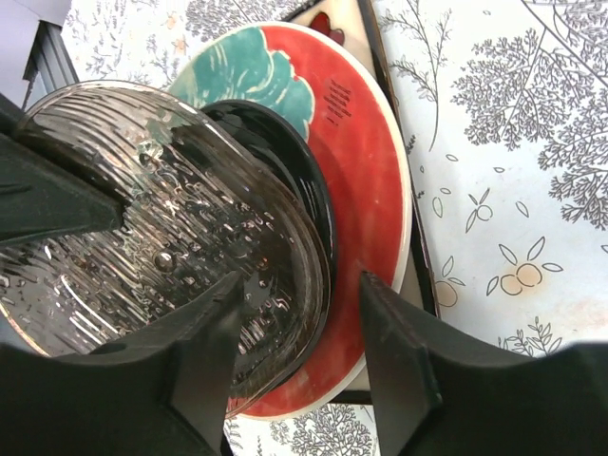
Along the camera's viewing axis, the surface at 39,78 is 52.3cm out.
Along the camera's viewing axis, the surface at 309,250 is 14.6cm out.
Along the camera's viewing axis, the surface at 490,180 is 16.3cm out.
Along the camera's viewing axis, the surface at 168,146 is 14.6cm out.
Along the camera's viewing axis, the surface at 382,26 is 19.5cm out.
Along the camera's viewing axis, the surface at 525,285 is 15.5cm out.
